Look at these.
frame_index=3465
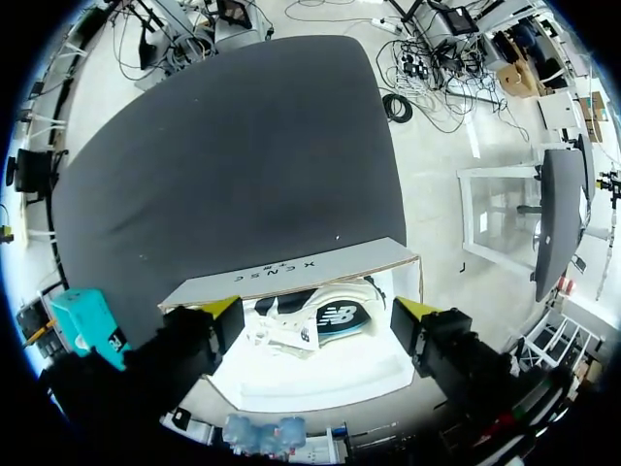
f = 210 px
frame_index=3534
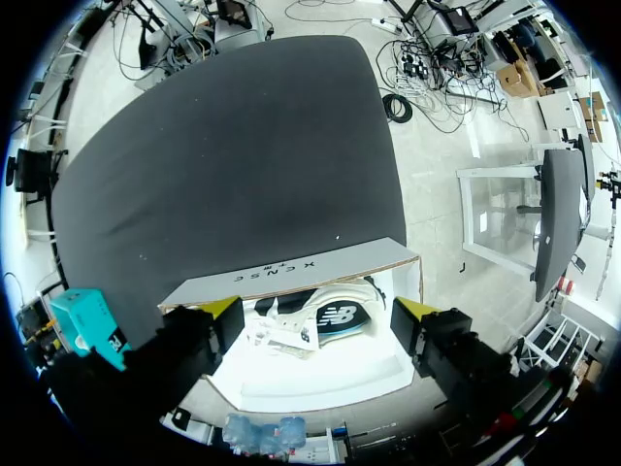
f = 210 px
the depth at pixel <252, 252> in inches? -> 12.6 inches
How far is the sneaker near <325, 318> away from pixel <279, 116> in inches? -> 12.6 inches
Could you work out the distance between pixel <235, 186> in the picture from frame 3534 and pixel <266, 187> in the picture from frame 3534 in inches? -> 2.0 inches
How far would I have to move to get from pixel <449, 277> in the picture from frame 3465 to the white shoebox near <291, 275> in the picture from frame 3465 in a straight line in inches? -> 56.2 inches
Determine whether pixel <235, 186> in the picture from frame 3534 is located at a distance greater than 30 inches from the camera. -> no
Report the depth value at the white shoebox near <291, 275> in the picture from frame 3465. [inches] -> 10.4 inches
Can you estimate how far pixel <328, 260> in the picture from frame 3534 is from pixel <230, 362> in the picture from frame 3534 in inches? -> 13.0 inches
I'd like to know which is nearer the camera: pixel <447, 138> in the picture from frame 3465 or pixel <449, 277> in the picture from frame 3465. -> pixel <447, 138> in the picture from frame 3465
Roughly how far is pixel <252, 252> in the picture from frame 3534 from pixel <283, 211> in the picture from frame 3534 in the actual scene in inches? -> 3.4 inches
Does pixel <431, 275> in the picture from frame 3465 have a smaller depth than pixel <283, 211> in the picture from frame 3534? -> no
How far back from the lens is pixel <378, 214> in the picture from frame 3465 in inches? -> 12.6 inches
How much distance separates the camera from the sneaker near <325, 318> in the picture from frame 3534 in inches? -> 11.4 inches
